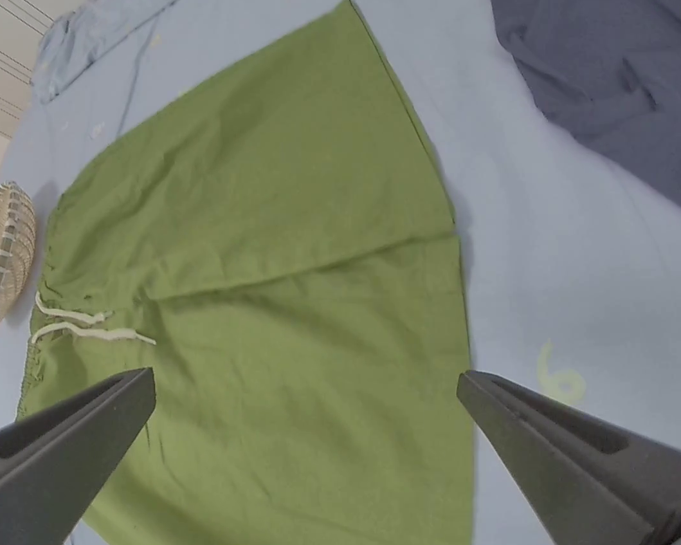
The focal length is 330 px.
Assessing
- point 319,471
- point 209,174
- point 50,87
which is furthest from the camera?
point 50,87

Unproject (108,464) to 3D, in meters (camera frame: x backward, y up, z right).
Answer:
(-0.065, -0.049, -0.054)

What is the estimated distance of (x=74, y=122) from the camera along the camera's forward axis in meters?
0.497

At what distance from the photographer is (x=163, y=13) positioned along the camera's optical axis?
1.493 feet

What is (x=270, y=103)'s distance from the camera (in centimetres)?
26.9

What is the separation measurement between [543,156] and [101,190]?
0.452 m

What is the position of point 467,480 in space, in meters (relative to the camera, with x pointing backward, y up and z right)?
(-0.163, -0.111, 0.069)

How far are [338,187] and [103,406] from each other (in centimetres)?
18.8

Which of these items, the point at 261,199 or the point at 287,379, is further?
the point at 261,199

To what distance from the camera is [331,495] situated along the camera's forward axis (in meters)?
0.187

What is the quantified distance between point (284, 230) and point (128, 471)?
245 mm

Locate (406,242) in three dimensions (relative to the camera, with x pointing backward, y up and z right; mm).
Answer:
(-194, 17, 39)

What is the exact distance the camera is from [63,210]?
0.370 m

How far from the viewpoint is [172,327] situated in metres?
0.254

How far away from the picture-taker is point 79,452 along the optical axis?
0.054 meters

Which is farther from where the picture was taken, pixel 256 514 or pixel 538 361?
pixel 256 514

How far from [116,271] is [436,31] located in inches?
14.01

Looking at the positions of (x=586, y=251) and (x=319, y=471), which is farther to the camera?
(x=319, y=471)

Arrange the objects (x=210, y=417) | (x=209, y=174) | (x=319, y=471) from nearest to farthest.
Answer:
(x=319, y=471) < (x=210, y=417) < (x=209, y=174)

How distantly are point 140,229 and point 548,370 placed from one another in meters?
0.325

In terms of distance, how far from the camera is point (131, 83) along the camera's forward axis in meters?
0.416

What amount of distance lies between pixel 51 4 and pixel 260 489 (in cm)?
166.0

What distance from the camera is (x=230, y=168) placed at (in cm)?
26.5
